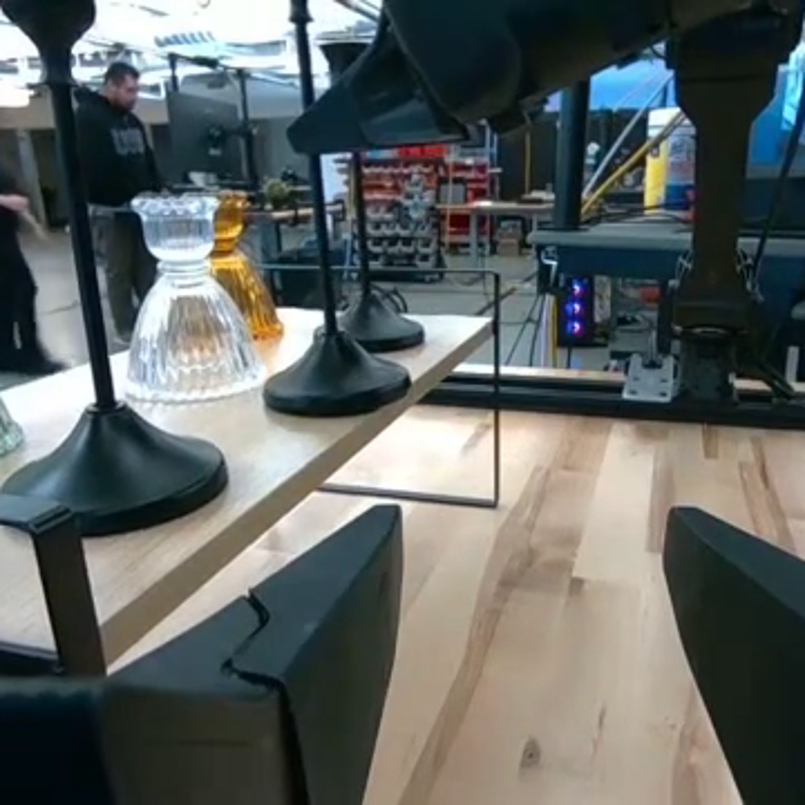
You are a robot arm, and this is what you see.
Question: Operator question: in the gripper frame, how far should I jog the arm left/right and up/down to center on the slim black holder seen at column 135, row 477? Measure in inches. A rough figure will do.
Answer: 5in to the left, 2in down

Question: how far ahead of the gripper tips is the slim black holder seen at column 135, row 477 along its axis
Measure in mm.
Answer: approximately 123mm

